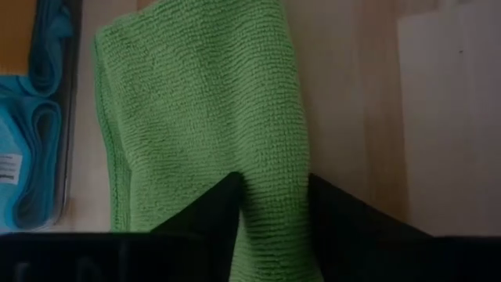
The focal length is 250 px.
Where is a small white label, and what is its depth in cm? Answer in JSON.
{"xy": [11, 160], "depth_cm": 17.0}
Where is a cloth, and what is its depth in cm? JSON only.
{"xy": [30, 113], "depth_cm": 16.5}
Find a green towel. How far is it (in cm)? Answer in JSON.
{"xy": [200, 113], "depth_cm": 11.8}
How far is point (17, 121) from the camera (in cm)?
16.2
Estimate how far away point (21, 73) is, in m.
0.153
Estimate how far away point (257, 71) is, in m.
0.103
